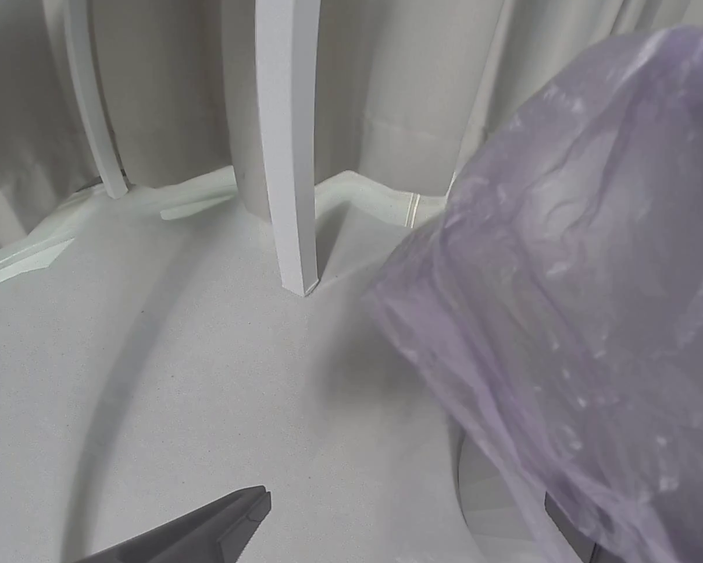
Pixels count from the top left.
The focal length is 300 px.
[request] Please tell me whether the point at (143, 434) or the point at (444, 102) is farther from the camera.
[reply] point at (444, 102)
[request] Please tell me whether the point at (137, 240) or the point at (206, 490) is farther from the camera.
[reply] point at (137, 240)
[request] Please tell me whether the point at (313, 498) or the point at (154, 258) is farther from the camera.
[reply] point at (154, 258)
